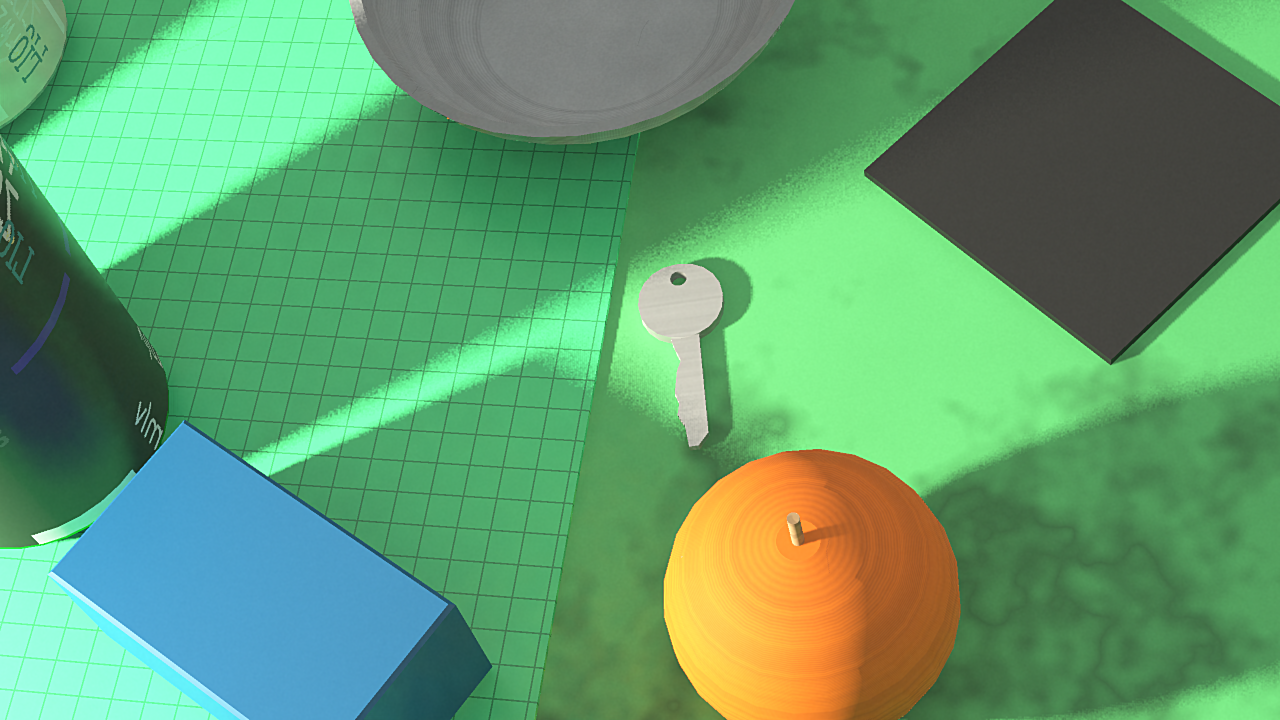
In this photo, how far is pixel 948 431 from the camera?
1.623 feet

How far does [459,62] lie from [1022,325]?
15.9 cm

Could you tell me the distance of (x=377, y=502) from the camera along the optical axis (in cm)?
50.7

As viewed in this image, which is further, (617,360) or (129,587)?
(617,360)

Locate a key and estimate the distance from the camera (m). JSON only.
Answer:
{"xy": [684, 330], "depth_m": 0.515}

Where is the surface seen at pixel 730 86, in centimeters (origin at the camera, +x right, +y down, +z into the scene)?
(2.3, -6.9, 55.1)

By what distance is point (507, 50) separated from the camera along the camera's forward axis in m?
0.561

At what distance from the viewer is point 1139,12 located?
53.9 centimetres

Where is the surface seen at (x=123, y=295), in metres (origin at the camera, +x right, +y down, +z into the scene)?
(-0.129, -0.016, 0.548)

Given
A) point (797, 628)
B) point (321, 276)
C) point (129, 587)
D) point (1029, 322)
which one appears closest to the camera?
point (797, 628)

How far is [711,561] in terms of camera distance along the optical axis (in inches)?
16.99

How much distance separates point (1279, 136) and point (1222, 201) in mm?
23

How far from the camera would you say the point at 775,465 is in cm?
44.1

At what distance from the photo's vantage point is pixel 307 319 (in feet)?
1.757

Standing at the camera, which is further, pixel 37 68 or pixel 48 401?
pixel 37 68

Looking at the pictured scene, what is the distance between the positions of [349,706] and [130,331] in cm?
11.6

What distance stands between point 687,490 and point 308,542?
89 mm

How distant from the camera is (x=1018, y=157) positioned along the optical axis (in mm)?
524
